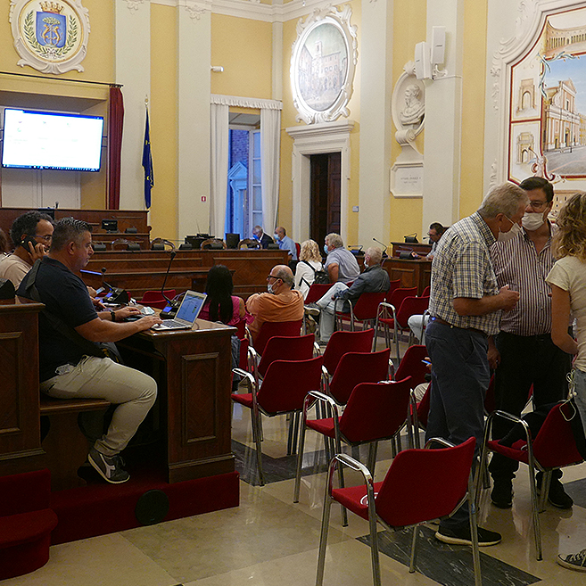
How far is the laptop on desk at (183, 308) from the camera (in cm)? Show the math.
Edges: (152, 327), (206, 294)
Real span ≈ 30.0 cm
Span in the image = √((206 − 152)² + (327 − 294)²) = 63 px
Focal length ≈ 810 px
Distance = focal length × real span / span in the image = 810 × 30.0 / 63 = 385.7 cm
